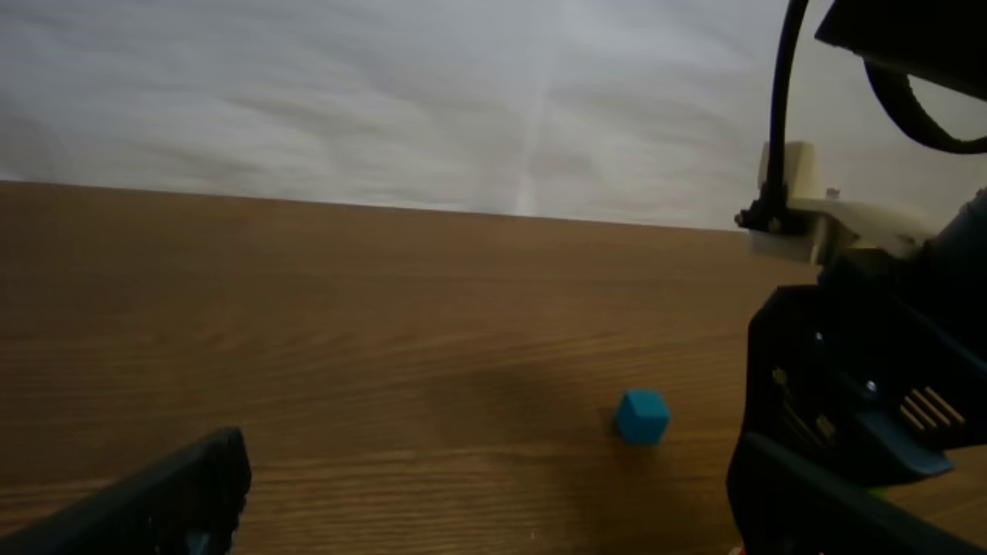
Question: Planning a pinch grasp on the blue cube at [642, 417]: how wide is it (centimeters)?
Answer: 3.8cm.

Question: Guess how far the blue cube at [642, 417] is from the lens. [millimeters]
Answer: 344mm.

